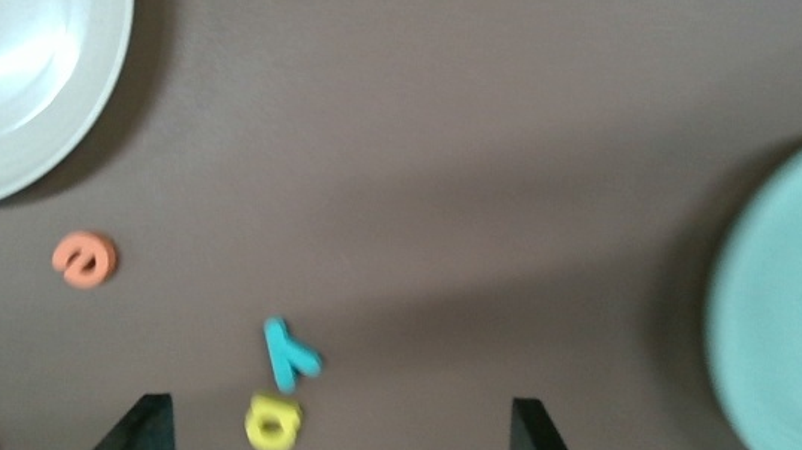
Along the tool axis, the round pale mint-green plate @ x=784, y=289 sits beyond the tool tip by 117 millimeters.
The side of the gripper that the round pale mint-green plate @ x=784, y=289 is on is the right.
